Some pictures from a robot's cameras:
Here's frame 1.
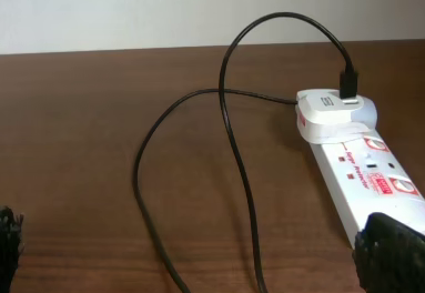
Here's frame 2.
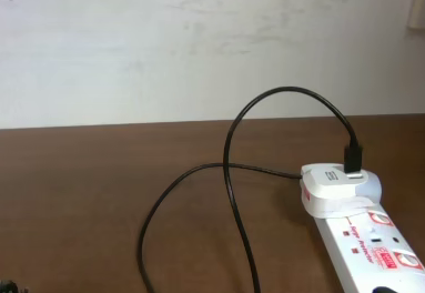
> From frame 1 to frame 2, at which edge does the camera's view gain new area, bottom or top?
Top.
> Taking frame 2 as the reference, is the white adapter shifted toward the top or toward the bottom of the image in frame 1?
Toward the top.
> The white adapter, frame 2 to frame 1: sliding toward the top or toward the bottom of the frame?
Toward the top.
